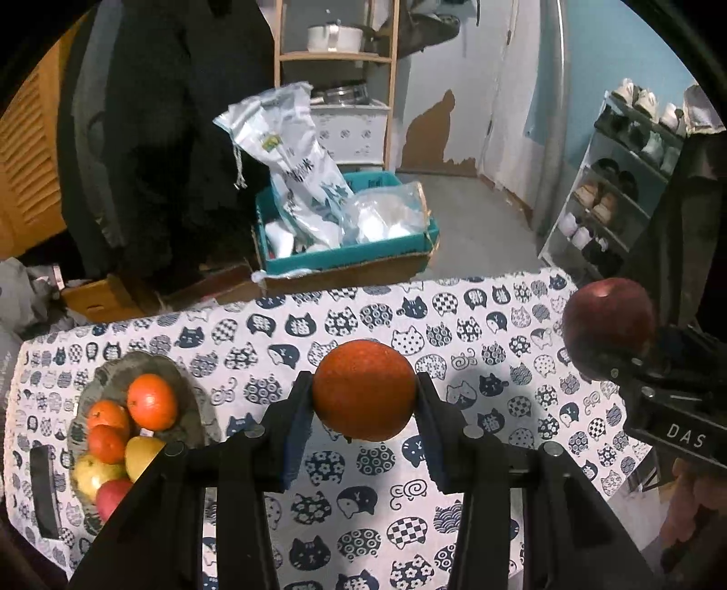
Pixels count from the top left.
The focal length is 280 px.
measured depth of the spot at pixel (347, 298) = 36.6cm.
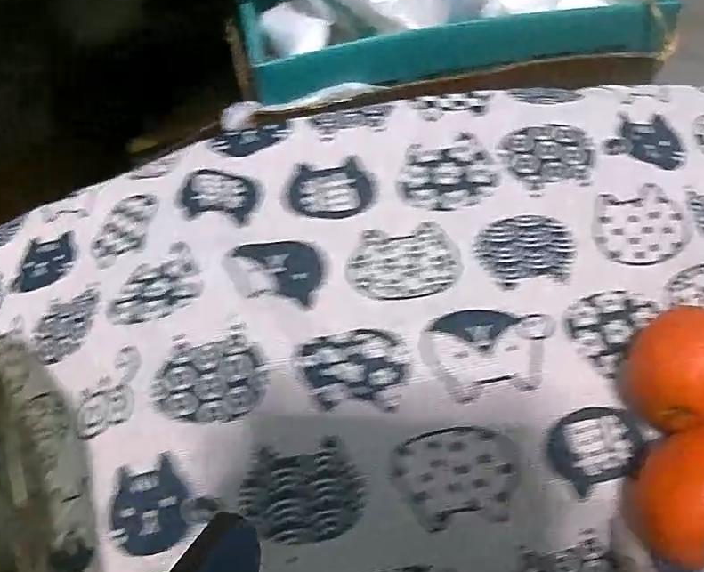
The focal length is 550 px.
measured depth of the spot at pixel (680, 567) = 14.0cm.
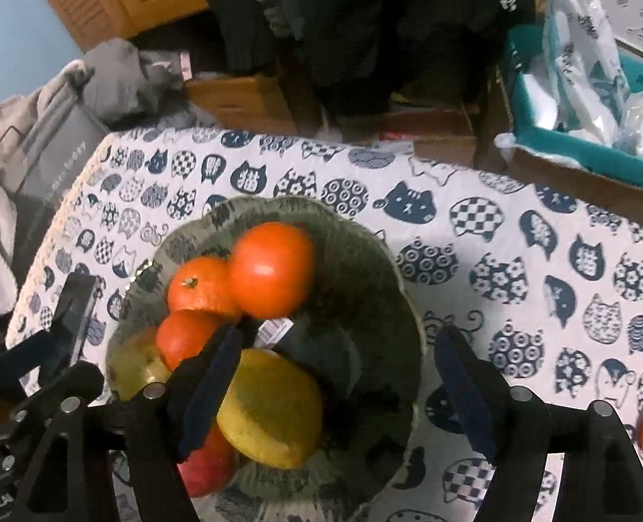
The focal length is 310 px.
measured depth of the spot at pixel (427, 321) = 19.2cm.
